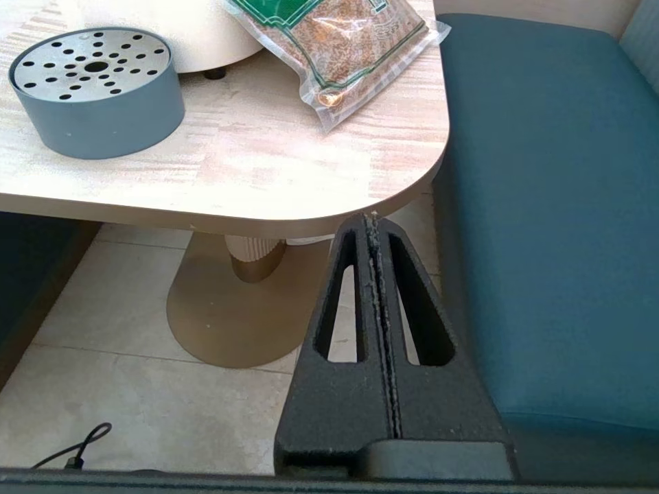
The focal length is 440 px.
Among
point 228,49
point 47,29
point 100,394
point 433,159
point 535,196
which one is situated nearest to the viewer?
point 433,159

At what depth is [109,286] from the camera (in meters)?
1.137

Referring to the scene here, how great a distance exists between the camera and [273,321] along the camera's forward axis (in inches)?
44.03

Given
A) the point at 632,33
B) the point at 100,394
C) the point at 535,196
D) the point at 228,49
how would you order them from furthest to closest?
the point at 632,33, the point at 100,394, the point at 535,196, the point at 228,49

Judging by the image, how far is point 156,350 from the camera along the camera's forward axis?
40.57 inches

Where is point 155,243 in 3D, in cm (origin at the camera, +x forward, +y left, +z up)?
(123.2, 48.9, 0.9)

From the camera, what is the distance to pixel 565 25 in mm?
1164

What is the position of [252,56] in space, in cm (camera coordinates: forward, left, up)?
(44.9, 7.9, 19.4)

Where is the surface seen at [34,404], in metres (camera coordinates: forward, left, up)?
(0.941, 0.638, -0.340)

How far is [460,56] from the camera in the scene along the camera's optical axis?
1.041 m

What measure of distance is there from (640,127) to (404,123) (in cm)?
73.6

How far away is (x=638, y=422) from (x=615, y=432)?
1.09 inches

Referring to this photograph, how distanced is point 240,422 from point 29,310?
1.726 ft

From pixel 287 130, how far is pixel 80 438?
0.864 m

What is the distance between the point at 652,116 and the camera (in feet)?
2.930

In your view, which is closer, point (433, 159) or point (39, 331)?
point (433, 159)

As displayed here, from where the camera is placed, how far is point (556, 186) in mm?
743

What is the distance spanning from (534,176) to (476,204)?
12.9 cm

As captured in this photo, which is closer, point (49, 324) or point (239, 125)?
point (239, 125)

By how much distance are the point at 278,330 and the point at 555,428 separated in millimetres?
695

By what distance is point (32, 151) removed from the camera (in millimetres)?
344

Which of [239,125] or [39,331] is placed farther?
[39,331]

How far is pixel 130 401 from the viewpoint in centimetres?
95.1
